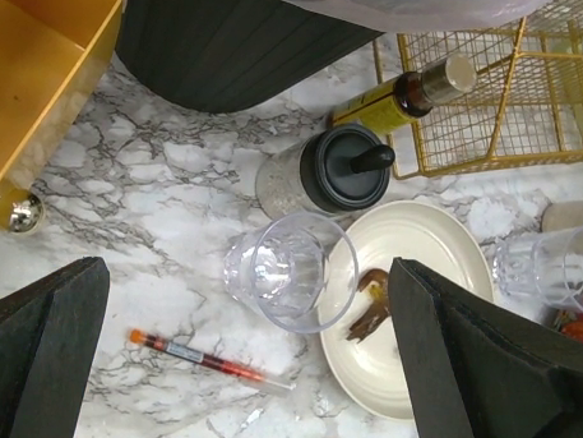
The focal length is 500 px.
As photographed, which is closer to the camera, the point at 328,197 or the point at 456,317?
the point at 456,317

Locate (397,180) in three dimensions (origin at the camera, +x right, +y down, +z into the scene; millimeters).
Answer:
(105, -38, 502)

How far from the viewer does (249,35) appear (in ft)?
0.852

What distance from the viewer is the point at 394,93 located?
0.382 metres

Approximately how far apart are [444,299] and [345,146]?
0.251 m

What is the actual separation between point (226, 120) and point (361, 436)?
30.7cm

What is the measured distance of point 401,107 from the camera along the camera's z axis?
38.3 cm

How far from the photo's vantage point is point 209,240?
414 mm

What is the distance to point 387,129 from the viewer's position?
421mm

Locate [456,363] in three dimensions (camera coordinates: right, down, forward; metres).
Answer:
(0.032, 0.028, 0.099)

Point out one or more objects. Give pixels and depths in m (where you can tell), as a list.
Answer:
- glass (286, 271)
- tube (208, 358): 0.397 m

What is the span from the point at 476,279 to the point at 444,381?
43.4 cm

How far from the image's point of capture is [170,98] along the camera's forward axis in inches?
15.78

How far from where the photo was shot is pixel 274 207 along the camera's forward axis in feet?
1.369

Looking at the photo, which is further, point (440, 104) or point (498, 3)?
point (440, 104)

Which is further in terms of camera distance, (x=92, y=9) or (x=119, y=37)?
(x=119, y=37)

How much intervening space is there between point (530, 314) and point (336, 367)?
0.858 feet

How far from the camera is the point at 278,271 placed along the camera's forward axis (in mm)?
427
